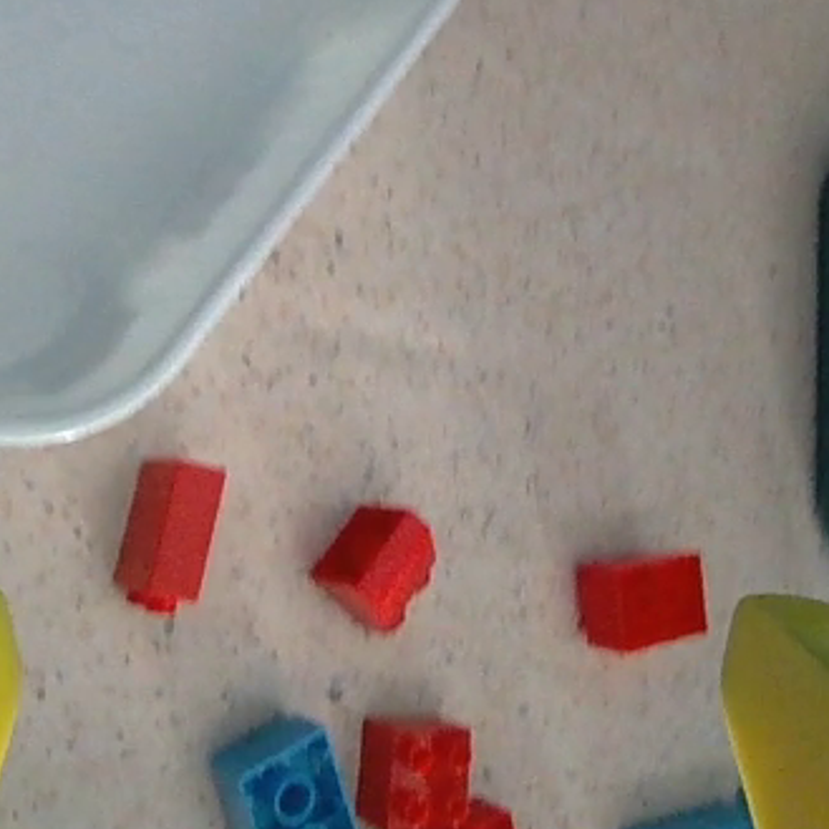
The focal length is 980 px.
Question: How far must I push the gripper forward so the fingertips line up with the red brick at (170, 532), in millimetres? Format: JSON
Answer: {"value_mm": 145}

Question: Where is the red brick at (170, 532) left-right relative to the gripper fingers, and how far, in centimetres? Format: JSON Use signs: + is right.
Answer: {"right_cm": -5.6}

